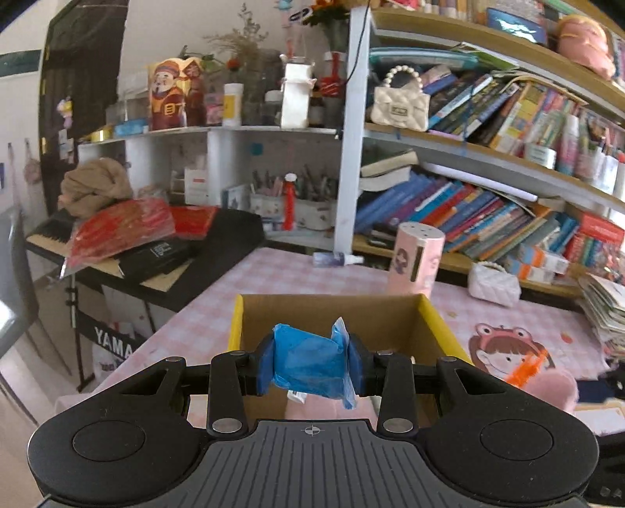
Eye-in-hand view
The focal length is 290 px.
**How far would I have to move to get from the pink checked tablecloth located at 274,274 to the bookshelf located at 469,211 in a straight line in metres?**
Close to 0.491 m.

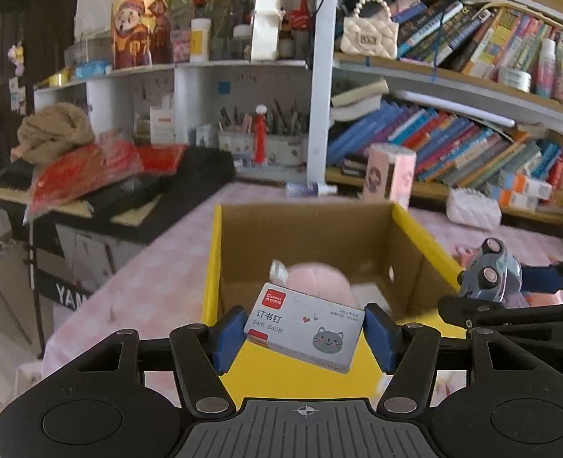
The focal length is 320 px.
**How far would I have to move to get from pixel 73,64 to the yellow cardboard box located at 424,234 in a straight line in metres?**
Close to 1.210 m.

